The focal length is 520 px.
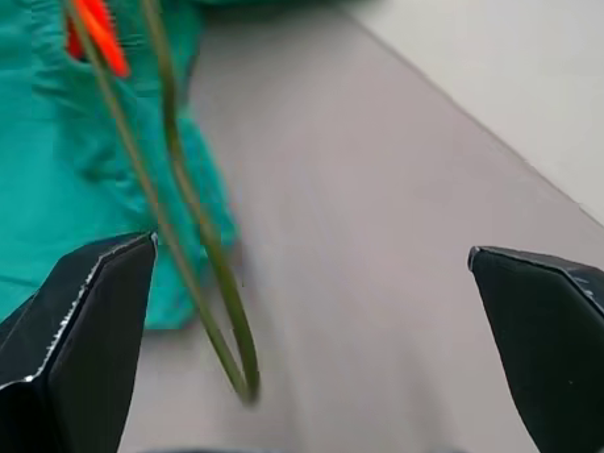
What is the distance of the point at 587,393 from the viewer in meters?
0.07

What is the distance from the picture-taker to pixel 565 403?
2.98 inches

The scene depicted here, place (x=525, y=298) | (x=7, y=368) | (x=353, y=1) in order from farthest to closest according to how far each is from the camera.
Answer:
(x=353, y=1), (x=525, y=298), (x=7, y=368)

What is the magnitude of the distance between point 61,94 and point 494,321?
266 mm

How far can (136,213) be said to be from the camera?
0.828 feet

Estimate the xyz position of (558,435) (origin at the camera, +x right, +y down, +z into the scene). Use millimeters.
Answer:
(38, 31, 77)

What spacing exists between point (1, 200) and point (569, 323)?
0.26m

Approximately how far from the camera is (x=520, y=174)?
13.47 inches

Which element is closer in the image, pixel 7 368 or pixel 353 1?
pixel 7 368

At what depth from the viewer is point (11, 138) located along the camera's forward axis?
0.28m

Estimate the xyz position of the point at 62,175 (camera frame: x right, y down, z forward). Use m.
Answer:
(-0.126, -0.027, 0.267)

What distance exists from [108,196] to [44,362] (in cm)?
21.9

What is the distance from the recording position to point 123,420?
7.9cm

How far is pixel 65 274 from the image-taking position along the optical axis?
2.80 inches

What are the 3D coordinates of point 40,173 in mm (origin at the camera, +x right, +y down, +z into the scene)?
(-138, -28, 266)

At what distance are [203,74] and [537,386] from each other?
0.29 m

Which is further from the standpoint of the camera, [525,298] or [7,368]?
[525,298]

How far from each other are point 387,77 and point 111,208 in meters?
0.21

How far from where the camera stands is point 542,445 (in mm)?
82

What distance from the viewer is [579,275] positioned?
7.5 cm

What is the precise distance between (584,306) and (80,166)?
0.828 ft

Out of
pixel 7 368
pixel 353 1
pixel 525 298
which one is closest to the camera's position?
pixel 7 368
